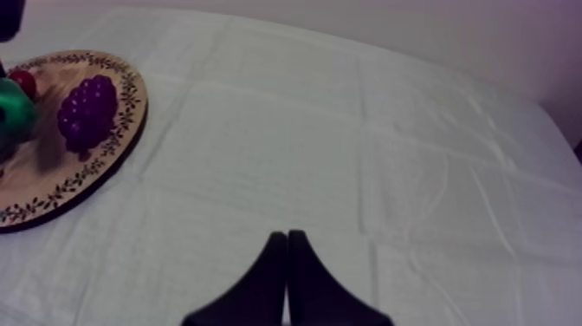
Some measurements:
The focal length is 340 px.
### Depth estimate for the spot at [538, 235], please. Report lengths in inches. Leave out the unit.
15.1

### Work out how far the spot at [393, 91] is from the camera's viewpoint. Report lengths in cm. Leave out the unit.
51.4

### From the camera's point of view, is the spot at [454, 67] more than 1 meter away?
No.

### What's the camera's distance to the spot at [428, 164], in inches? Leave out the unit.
16.5

